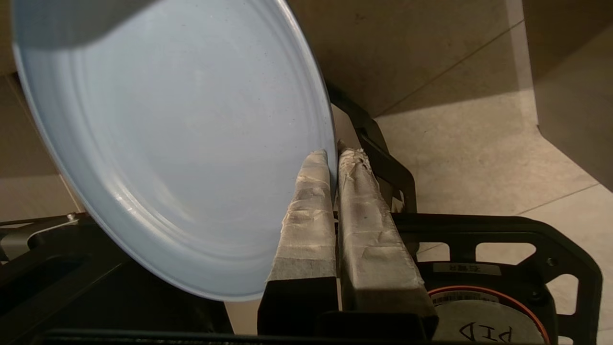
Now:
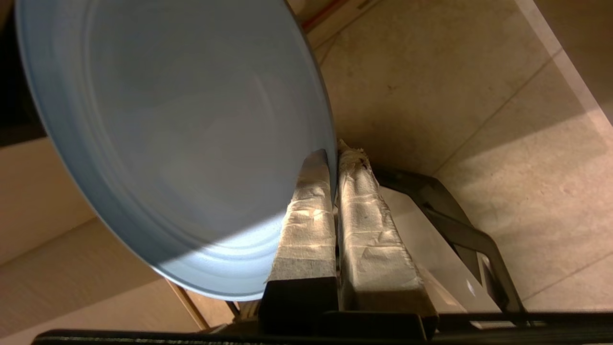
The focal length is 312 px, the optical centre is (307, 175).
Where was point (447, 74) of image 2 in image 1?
[415, 18]
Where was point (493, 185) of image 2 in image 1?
[423, 142]
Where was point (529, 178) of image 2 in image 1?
[455, 142]
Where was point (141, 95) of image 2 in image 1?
out of view
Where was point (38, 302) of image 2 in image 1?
out of view
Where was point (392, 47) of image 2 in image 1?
out of view
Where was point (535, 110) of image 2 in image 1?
[480, 77]
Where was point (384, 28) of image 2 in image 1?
out of view
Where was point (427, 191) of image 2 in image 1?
[367, 121]
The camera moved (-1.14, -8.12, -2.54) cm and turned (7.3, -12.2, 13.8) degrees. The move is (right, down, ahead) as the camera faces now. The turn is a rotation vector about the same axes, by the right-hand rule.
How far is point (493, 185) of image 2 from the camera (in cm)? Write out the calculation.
Same point in image 1: (423, 142)
Lens distortion: small
Without the rotation = (423, 142) rotated by (-7.3, 12.2, -13.8) degrees = (496, 142)
Shift in y = 142 - 185 = -43 px
Pixels from centre = 142 - 175 = -33 px
Depth = (focal length * move down - pixels from centre * move ahead) / shift = (312 * (-8.12) - (-33) * (-2.54)) / (-43) = (-2533.44 - 83.82) / (-43) = -2617.26 / (-43) = 60.9 cm
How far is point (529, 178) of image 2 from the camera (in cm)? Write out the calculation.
Same point in image 1: (455, 142)
Lens distortion: small
Without the rotation = (455, 142) rotated by (-7.3, 12.2, -13.8) degrees = (534, 133)
Shift in y = 133 - 178 = -45 px
Pixels from centre = 133 - 175 = -42 px
Depth = (focal length * move down - pixels from centre * move ahead) / shift = (312 * (-8.12) - (-42) * (-2.54)) / (-45) = (-2533.44 - 106.68) / (-45) = -2640.12 / (-45) = 58.7 cm
